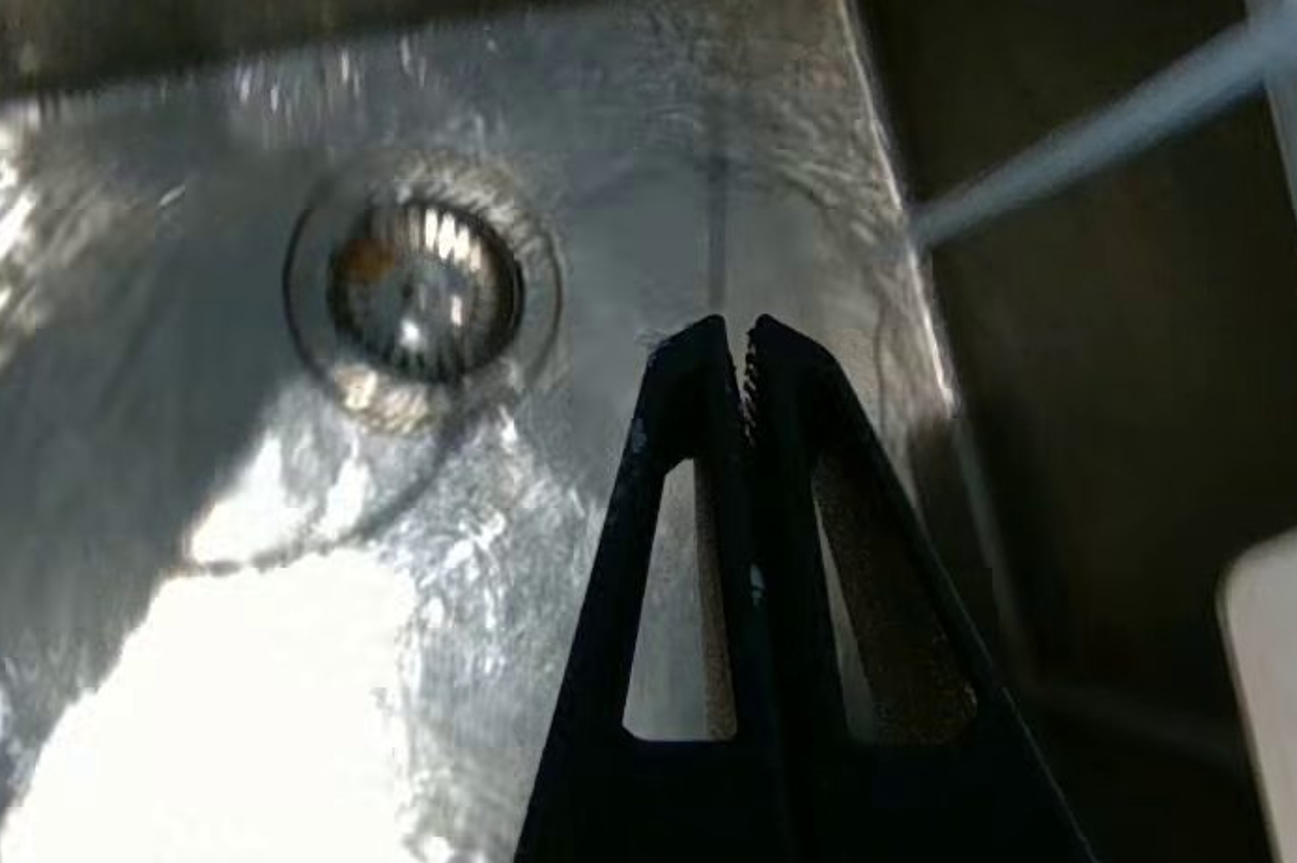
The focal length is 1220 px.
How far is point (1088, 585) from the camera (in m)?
0.550
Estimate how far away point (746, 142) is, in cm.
57.9
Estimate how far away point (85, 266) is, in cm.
47.1
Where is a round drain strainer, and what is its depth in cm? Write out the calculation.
Location: (421, 269)
Endpoints: (294, 326), (548, 241)
Apparent size = sqrt((548 - 294)**2 + (326 - 241)**2) = 268 px
Real size ~ 11.6 cm
Distance = focal length * real size / apparent size = 1220 * 11.6 / 268 = 52.8 cm
